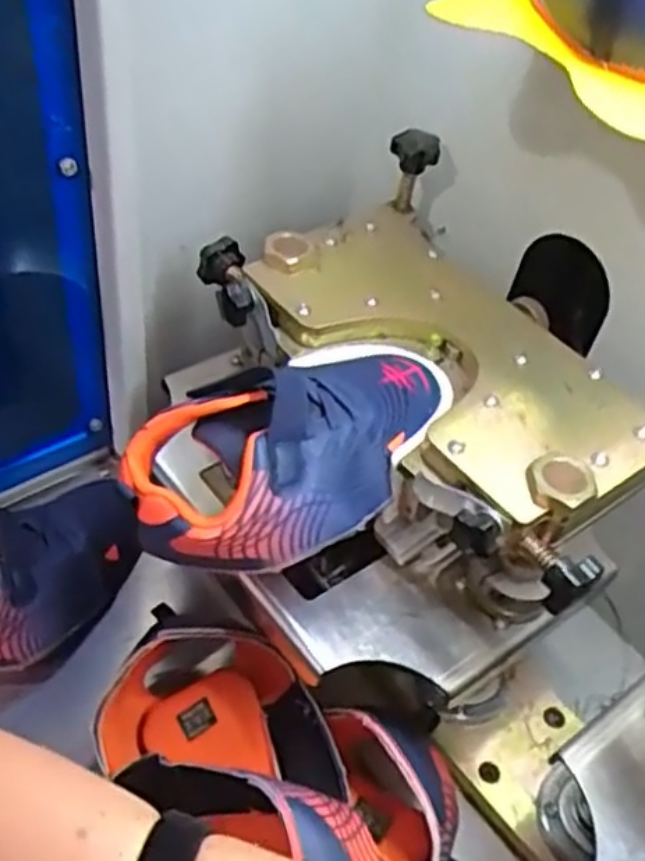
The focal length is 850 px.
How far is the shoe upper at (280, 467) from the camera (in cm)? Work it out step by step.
Edge pixels: (137, 525), (453, 399)
Physical size ≈ 19.7 cm
Size in the image = sqrt((453 - 137)^2 + (525 - 399)^2) = 340 px
Depth = focal length * physical size / size in the image = 850 * 19.7 / 340 = 49.2 cm
